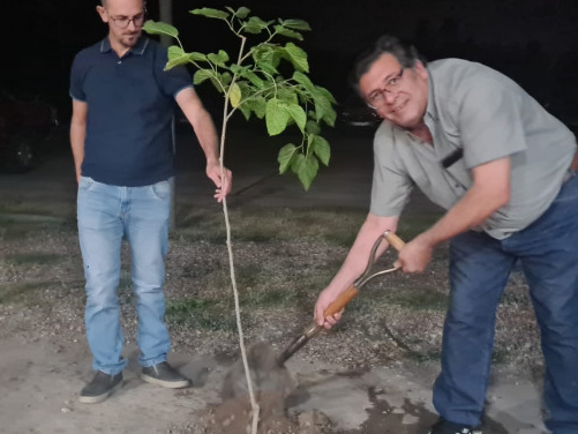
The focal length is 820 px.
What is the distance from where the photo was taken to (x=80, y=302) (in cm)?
534

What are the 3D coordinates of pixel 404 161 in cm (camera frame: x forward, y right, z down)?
(309, 44, -21)

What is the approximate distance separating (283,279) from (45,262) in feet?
6.38

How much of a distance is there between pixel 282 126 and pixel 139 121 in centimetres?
90

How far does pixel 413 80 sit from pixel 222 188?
98cm

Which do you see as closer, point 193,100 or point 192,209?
point 193,100

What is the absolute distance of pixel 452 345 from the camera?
11.0ft

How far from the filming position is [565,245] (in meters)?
3.00

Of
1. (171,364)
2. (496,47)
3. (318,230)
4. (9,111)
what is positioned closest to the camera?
(171,364)

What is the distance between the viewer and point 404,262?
291cm

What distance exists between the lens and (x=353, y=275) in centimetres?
328

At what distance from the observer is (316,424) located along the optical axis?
3.49m

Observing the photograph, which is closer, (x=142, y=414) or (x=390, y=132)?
(x=390, y=132)

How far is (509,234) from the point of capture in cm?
305

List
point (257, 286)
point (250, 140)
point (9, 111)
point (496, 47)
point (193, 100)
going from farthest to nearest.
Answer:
point (496, 47) > point (250, 140) > point (9, 111) > point (257, 286) > point (193, 100)

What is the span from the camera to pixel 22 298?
5.47 metres

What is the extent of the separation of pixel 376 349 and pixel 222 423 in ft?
4.32

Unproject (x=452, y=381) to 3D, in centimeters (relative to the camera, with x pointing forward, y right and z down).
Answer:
(340, 68, 69)

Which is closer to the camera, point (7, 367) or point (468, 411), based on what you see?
point (468, 411)

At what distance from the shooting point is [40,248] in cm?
701

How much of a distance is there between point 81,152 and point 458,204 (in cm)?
188

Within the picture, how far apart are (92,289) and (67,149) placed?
1275 cm

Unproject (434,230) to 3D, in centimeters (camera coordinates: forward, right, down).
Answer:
(285, 51, 5)
